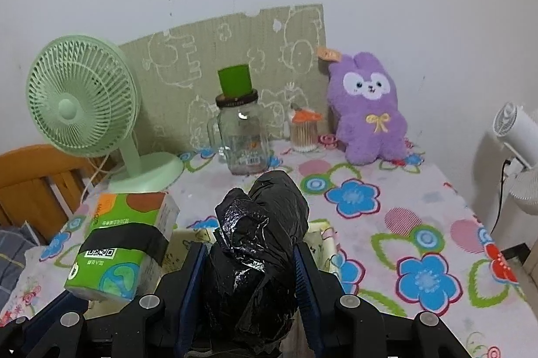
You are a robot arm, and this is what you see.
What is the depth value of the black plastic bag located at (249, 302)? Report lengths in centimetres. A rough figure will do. It's 9 cm away.
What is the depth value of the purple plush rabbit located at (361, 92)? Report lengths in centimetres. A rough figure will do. It's 42 cm away.
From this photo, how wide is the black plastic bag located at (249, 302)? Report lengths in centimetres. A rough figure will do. Something like 3 cm.
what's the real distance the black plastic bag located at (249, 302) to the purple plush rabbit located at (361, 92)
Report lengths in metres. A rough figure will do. About 0.43 m apart.
